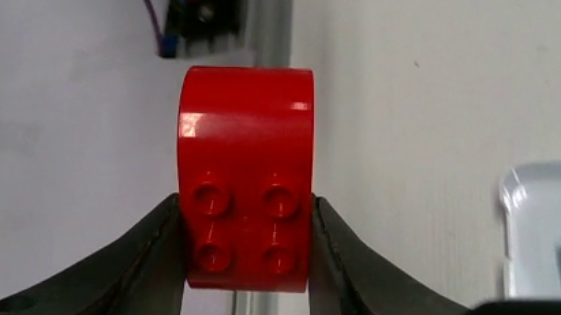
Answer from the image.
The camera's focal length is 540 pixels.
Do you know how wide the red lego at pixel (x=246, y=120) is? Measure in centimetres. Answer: 3 centimetres
